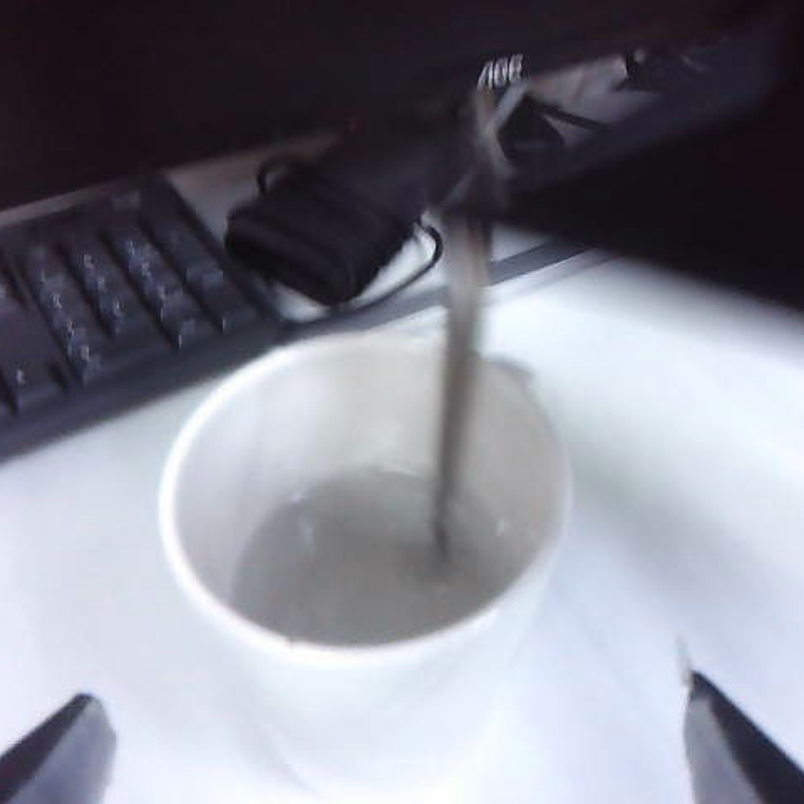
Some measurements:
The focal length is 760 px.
Q: Quick one: lateral offset from the jaws to the handle seen at <461, 392> in m?
A: 0.007 meters right
Q: how far till the fingertips are even with the handle seen at <461, 392>
[A] 0.164 meters
[B] 0.278 meters
[C] 0.097 meters
A: C
